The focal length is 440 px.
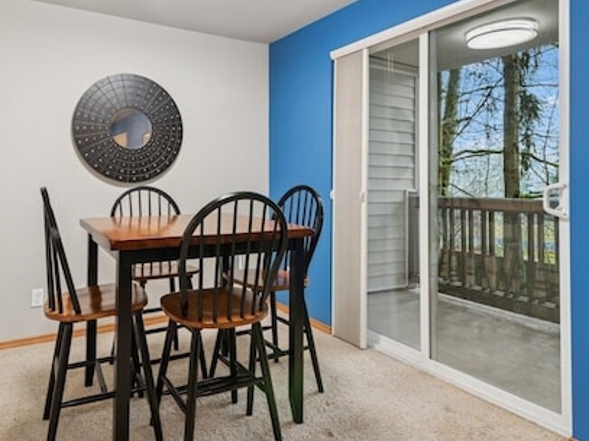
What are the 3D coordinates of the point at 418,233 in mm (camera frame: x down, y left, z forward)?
(73, -747, 2827)

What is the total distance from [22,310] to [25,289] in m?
0.14

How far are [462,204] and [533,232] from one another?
413 mm

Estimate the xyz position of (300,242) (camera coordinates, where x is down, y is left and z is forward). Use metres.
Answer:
(0.10, -0.02, 2.06)

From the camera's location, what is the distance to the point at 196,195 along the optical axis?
367 cm

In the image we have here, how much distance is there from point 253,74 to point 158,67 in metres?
0.93

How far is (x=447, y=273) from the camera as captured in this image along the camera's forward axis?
2.72 m

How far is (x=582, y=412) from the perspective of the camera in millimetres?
2058

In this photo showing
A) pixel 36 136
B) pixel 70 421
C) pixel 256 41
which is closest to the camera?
pixel 70 421

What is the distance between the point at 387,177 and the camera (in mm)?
3064

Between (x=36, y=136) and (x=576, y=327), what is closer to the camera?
(x=576, y=327)

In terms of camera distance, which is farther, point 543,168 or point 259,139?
point 259,139

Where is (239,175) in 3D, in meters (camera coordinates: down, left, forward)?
(-0.41, 0.51, 3.95)

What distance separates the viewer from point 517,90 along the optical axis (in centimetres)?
232

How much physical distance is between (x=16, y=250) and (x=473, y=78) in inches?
121

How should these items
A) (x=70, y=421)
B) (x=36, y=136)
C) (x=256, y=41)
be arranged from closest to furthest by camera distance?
(x=70, y=421)
(x=36, y=136)
(x=256, y=41)

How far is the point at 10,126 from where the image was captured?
2805 millimetres

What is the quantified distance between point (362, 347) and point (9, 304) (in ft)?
7.96

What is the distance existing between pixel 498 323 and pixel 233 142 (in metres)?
2.45

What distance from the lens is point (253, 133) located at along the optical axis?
402 centimetres

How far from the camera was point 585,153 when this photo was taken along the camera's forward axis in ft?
6.54

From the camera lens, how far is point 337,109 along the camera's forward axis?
3304 millimetres

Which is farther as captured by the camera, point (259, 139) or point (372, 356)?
point (259, 139)
